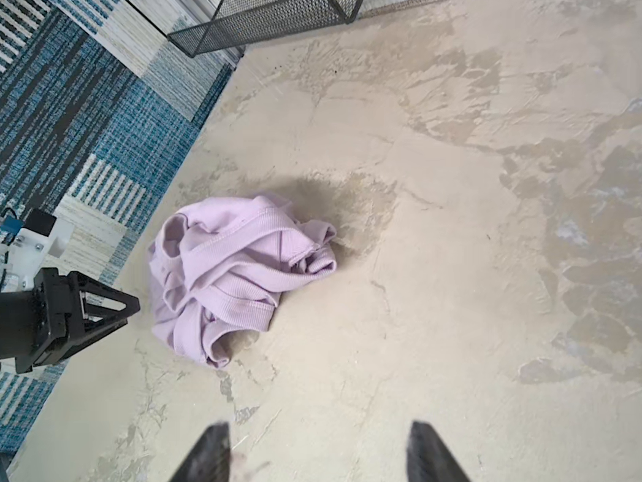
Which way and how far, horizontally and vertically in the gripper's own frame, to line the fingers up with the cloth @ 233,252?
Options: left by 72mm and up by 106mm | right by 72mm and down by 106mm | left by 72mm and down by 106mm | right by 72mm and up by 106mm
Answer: left by 72mm and down by 106mm
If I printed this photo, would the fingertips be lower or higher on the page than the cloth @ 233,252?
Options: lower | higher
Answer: lower
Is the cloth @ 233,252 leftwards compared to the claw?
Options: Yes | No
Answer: Yes
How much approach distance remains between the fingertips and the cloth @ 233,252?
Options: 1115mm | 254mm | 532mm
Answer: 254mm
